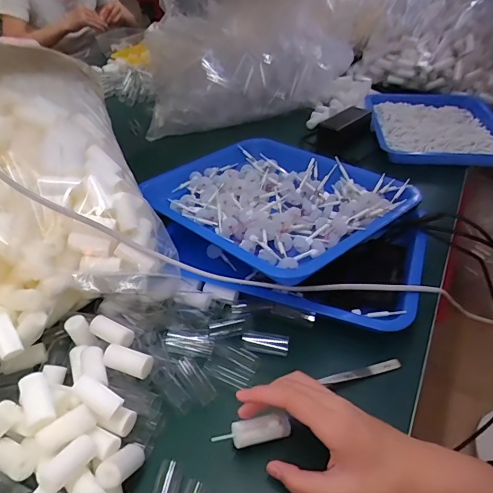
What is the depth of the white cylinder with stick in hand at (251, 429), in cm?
36.1
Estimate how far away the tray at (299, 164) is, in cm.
58.0
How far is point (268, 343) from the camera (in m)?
0.440
